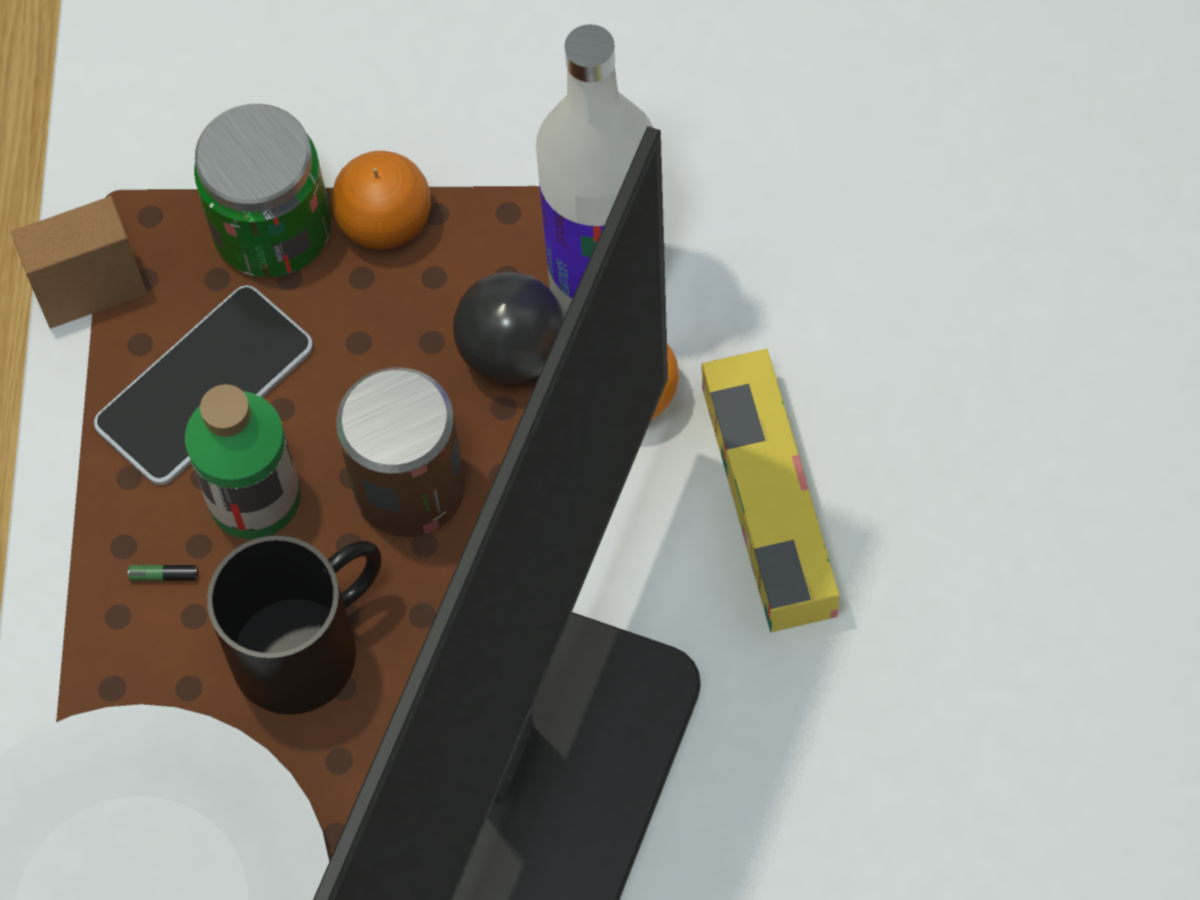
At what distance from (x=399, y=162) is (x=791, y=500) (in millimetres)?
357

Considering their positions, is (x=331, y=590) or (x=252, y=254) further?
(x=252, y=254)

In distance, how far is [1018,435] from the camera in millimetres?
2022

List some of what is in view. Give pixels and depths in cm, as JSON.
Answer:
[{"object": "bottle", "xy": [243, 463], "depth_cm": 191.6}, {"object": "monitor", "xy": [512, 621], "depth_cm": 170.5}]

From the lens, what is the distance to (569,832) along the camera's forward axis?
6.251 ft

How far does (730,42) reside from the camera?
2.158 m

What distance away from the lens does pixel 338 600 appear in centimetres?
188.0

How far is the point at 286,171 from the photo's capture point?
2004 mm

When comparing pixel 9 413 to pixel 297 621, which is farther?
pixel 9 413

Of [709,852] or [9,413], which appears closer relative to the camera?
[709,852]

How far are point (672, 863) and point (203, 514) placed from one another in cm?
39.2

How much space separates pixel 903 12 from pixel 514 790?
0.639 meters

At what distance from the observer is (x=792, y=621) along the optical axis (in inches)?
77.12

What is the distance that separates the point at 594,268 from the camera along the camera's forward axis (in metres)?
1.630

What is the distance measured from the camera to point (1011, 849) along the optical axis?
1.902 meters

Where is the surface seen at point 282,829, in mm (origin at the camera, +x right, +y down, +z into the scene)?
(-199, 237, 1906)

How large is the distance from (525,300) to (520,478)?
40.9cm

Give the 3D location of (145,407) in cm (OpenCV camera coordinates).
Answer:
(-30.5, -2.8, 204.2)
